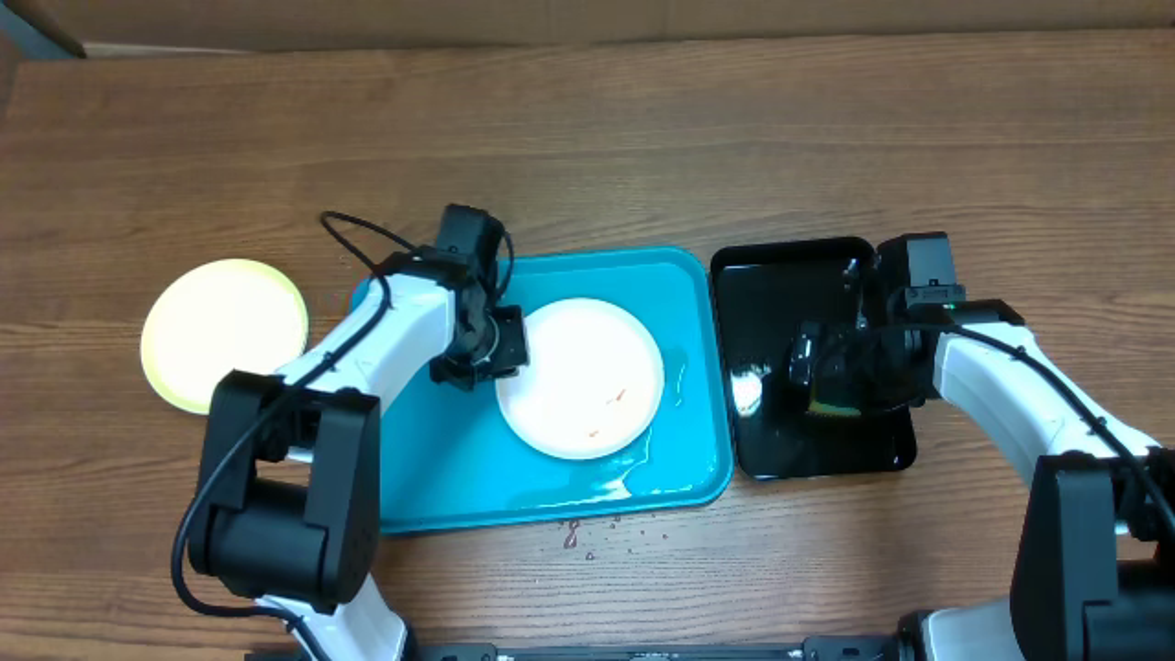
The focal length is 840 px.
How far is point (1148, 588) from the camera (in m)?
0.45
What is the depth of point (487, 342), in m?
0.79
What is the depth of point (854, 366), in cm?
80.5
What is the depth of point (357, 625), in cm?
59.2
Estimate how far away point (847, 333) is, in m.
0.82
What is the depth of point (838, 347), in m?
0.81
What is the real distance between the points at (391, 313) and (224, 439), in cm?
15.3
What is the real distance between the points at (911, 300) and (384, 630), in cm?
50.7
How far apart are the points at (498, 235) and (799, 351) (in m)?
0.32
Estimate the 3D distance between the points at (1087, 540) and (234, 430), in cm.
46.8
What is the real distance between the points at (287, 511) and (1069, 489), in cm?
42.8
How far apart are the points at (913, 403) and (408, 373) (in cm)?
50.6
